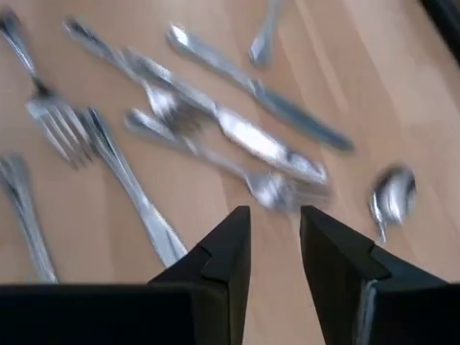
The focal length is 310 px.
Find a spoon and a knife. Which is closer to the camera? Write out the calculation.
Spoon: at (392, 201), depth ≈ 27.0 cm
Knife: at (187, 44), depth ≈ 31.1 cm
Compare the depths: 27.0 < 31.1
Answer: spoon
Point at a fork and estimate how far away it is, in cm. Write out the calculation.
Location: (281, 193)
Edges: (128, 129), (311, 203)
Span in the image = √((311 - 128)² + (203 - 129)²) = 197 px
Physical span ≈ 17.0 cm
Depth = focal length × physical span / span in the image = 310 × 17.0 / 197 = 26.8 cm
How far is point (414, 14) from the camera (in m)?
0.373
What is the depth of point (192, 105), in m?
0.287
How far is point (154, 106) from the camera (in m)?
0.282
